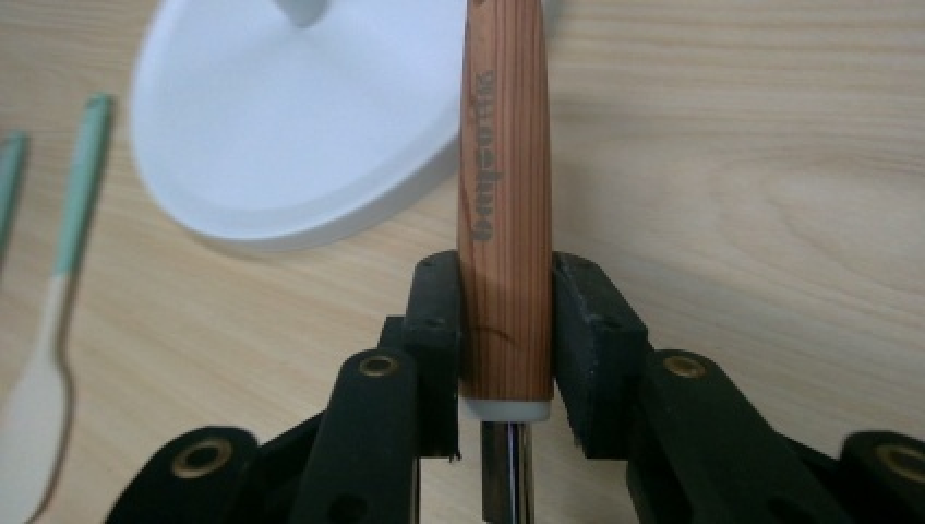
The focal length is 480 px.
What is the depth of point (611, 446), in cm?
7.6
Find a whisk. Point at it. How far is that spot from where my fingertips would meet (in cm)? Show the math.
Where the fingertips would meet: at (498, 298), depth ≈ 11.2 cm
Whisk: at (502, 197), depth ≈ 8.5 cm
Ahead = object depth − fingertip depth = 8.5 − 11.2 = -2.7 cm
Right of the fingertips ≈ -0.1 cm
Down from the fingertips ≈ -2.0 cm
Total distance = √(ahead² + right² + down²) = √((-2.7)² + (-0.1)² + (-2.0)²) = 3.4 cm
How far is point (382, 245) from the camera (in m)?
0.163
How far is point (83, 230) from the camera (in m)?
0.228
